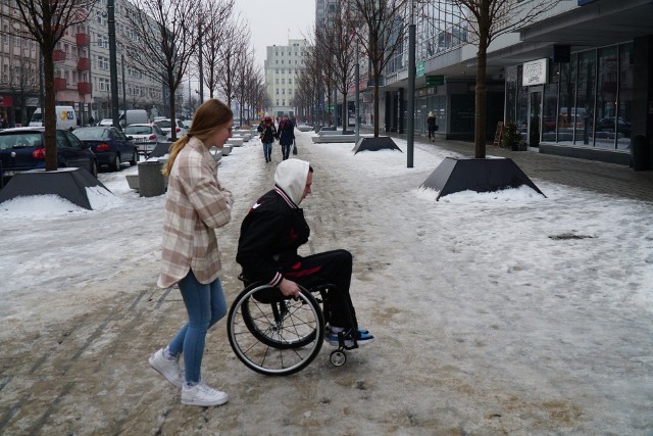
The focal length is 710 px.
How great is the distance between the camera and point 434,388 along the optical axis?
4.28 m

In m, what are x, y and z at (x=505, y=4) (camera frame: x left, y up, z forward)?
(-6.09, 7.25, 24.08)

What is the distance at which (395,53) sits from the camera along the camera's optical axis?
52750 mm

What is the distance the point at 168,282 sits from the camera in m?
3.81

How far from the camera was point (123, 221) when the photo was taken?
36.5 ft

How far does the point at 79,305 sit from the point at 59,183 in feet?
22.5

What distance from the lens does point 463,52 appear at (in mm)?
28891

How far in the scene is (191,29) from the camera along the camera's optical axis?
24219mm

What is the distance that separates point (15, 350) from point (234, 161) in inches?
780

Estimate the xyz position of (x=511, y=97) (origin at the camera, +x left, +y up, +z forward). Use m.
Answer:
(-8.14, 5.29, 31.12)

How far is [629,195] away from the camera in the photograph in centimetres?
1277

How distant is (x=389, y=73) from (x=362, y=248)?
47.4 m

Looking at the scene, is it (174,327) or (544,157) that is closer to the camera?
(174,327)

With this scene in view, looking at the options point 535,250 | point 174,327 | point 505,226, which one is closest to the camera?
point 174,327

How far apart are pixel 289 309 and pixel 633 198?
9408 mm

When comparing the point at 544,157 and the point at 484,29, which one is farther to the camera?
the point at 544,157

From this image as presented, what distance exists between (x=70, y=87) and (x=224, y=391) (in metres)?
74.1

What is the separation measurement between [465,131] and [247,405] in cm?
3784

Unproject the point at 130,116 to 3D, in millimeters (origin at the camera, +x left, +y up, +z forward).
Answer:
(15068, 7749, 54312)

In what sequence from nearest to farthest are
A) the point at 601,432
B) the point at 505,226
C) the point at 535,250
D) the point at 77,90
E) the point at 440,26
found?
the point at 601,432 → the point at 535,250 → the point at 505,226 → the point at 440,26 → the point at 77,90

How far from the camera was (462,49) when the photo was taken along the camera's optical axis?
29.0 metres

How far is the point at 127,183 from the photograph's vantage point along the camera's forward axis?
17531 mm

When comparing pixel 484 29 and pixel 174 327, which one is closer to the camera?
pixel 174 327
